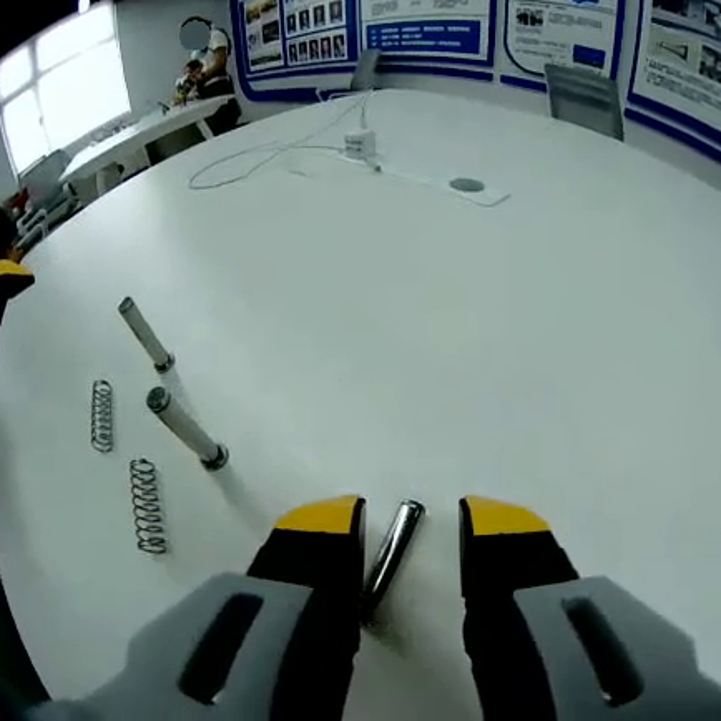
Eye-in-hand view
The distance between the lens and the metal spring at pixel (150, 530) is 117 millimetres.
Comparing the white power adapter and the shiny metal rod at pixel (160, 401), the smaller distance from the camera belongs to the shiny metal rod.
